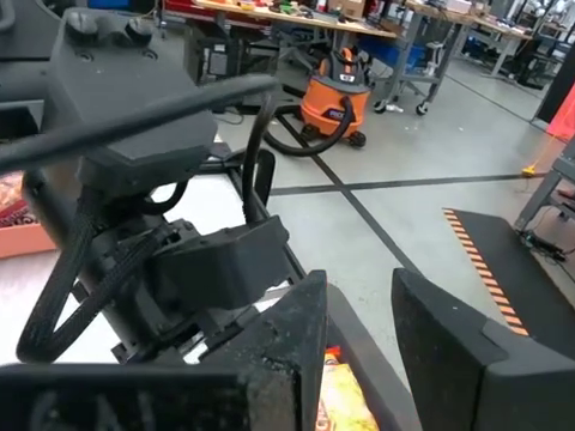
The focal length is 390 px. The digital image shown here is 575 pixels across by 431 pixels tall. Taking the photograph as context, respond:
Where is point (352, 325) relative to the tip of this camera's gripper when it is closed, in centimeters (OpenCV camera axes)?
(4.4, 8.8, 26.6)

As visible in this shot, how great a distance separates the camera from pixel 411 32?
3.219 m

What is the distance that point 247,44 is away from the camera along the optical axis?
270.7cm

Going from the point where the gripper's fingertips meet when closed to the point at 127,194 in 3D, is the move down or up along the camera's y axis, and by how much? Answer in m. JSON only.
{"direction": "up", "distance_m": 0.028}

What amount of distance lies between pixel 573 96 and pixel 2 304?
4.783m

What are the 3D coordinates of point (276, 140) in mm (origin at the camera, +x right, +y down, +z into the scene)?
(-71, -512, 2684)

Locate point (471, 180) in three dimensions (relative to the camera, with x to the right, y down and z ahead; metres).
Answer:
(1.402, -0.269, 2.846)

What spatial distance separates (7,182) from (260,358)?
0.478 m

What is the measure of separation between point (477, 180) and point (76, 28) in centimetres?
312.1

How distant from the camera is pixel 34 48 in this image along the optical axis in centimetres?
21.8

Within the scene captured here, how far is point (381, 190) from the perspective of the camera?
7.983 ft

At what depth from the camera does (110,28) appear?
0.559 feet

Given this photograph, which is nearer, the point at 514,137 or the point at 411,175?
the point at 411,175

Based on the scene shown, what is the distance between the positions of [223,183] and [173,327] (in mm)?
473

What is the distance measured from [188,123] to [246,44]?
9.146 ft

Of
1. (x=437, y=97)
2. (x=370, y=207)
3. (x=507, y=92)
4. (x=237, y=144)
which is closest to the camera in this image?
(x=370, y=207)

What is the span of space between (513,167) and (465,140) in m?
0.499

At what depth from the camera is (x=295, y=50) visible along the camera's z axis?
12.117 ft

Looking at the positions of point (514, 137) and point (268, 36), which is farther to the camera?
point (514, 137)

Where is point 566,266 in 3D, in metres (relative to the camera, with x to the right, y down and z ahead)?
(1.637, 0.300, 2.136)

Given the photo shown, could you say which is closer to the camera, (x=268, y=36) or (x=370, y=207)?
(x=370, y=207)

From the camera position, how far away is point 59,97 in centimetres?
15.4

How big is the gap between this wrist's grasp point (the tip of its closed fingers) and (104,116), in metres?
0.113

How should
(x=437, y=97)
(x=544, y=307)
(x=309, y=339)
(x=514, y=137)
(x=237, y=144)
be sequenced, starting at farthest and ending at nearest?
(x=437, y=97) → (x=514, y=137) → (x=237, y=144) → (x=544, y=307) → (x=309, y=339)

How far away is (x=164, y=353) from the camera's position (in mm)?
198

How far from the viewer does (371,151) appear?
2886 mm

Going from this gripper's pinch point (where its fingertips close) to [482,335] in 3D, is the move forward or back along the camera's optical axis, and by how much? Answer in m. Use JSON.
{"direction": "back", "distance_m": 0.044}
